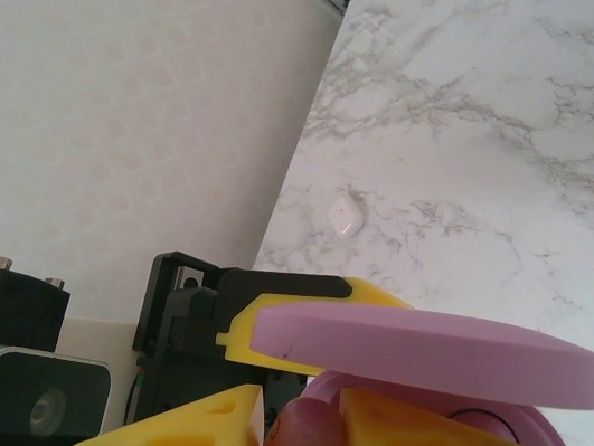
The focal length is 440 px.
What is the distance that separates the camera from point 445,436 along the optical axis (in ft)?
0.223

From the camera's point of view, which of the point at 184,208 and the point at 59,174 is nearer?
the point at 59,174

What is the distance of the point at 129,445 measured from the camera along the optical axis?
2.54 inches

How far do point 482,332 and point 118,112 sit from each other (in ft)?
2.191

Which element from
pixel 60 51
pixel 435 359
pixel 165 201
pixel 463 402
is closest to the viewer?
pixel 435 359

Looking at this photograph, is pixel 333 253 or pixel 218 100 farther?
pixel 218 100

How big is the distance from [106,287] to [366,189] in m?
0.416

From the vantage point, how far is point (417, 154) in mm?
538

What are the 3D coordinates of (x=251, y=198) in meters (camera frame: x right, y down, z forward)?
(-0.082, -0.044, 0.796)

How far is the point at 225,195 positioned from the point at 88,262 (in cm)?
24.2

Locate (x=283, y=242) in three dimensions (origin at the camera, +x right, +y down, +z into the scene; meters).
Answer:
(-0.021, 0.030, 0.699)

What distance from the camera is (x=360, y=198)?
1.942ft

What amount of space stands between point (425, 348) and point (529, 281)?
38.1cm

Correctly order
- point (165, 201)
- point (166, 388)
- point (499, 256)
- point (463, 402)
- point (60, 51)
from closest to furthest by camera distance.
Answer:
point (463, 402) < point (166, 388) < point (499, 256) < point (60, 51) < point (165, 201)

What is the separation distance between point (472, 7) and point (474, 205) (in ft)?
0.859

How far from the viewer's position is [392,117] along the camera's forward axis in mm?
594

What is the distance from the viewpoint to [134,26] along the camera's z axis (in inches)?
25.08

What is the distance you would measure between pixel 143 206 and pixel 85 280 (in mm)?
138

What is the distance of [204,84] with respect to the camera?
712 millimetres

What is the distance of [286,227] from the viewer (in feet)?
2.313

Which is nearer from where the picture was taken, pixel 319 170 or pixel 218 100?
pixel 319 170

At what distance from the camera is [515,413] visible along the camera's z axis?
0.262 ft

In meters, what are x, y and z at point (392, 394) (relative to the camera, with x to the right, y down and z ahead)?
(0.019, 0.034, 0.086)
